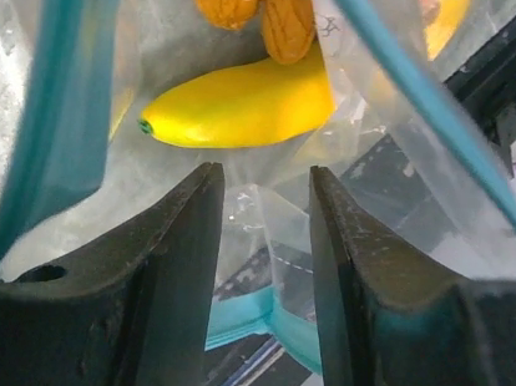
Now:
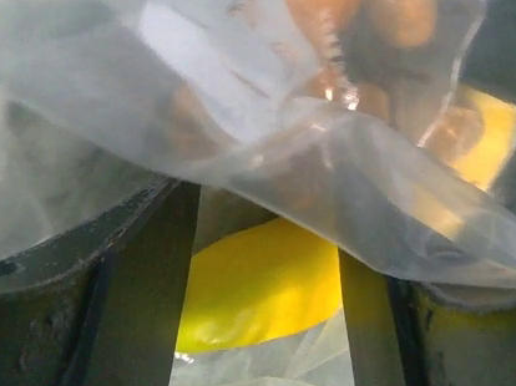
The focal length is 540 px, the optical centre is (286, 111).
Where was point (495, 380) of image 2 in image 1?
on the gripper
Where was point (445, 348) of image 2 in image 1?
on the gripper
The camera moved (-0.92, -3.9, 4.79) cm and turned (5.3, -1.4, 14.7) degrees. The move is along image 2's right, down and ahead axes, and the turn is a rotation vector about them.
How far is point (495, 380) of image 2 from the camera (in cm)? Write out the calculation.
Same point in image 1: it moves with the camera, so can't triangulate
Estimated depth ≈ 4.6 cm
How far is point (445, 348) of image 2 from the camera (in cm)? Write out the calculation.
Same point in image 1: it moves with the camera, so can't triangulate
Estimated depth ≈ 5.2 cm
